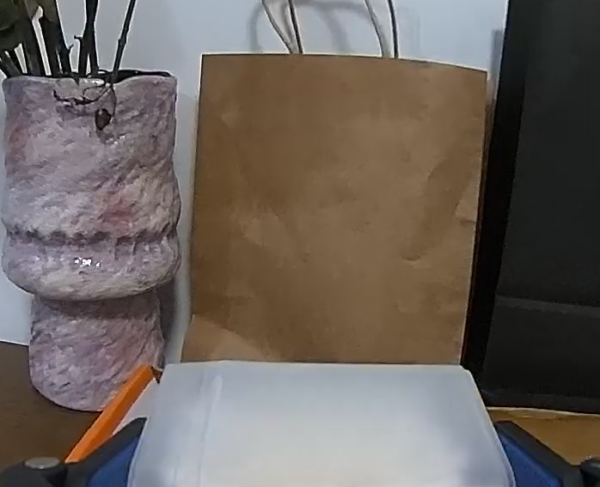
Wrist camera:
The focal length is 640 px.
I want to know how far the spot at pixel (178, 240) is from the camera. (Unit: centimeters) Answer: 47.3 centimeters
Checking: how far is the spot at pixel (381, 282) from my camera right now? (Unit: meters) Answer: 0.431 meters
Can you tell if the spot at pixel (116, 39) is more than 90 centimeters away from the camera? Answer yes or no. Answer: no
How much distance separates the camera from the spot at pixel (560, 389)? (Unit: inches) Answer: 15.5 inches
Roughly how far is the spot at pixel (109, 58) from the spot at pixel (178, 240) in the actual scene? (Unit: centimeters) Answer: 16.2 centimeters
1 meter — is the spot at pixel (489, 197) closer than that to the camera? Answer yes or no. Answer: yes
